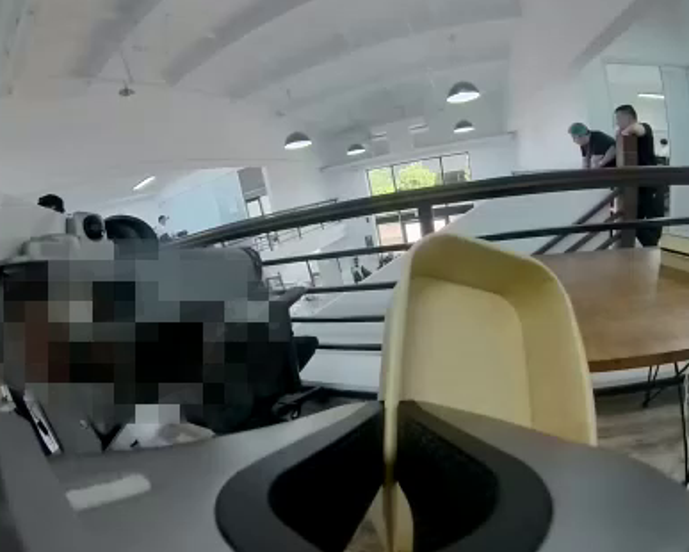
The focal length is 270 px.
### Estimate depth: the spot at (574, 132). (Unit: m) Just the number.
1.976

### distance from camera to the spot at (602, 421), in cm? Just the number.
73.1

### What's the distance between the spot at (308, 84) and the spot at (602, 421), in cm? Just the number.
549.3

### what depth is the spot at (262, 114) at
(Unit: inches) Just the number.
189.4

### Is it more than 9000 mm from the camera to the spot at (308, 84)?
Nope

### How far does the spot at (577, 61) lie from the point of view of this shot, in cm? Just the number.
161.4

